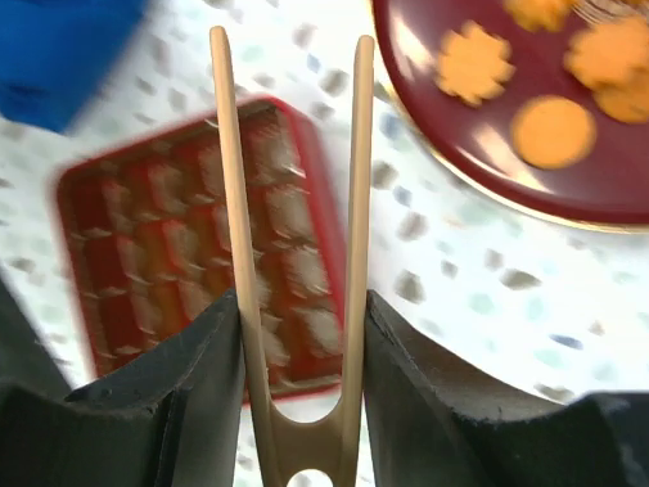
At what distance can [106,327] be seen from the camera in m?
0.353

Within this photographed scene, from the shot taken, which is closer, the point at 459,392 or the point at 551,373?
the point at 459,392

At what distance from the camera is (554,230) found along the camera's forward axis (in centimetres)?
31.5

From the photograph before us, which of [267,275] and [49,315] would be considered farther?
[49,315]

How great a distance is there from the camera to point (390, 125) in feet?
1.105

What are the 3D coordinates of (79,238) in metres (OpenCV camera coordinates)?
(-0.174, -0.004, 0.350)

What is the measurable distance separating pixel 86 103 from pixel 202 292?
6.96 inches

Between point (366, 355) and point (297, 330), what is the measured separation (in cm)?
21.6

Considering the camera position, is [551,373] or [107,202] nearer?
[551,373]

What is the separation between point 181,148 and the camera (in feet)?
1.110

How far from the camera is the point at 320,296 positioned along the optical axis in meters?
0.340

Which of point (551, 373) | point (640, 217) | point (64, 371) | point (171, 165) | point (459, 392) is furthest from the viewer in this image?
point (64, 371)

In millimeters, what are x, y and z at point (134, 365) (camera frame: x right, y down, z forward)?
(-34, 22, 88)

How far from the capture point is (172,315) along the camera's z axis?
0.354 meters

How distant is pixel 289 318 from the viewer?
1.116 feet

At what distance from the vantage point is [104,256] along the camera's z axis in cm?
36.3

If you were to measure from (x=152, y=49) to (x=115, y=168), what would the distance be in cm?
10.5

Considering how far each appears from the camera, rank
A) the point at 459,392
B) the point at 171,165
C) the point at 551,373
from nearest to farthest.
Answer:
the point at 459,392 → the point at 551,373 → the point at 171,165

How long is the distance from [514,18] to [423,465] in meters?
0.308

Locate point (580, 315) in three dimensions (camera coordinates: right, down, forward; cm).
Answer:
(15.7, 4.4, 31.4)

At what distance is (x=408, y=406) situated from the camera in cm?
8.2

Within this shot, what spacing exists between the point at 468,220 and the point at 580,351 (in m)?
0.105

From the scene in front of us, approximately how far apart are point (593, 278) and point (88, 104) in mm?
379
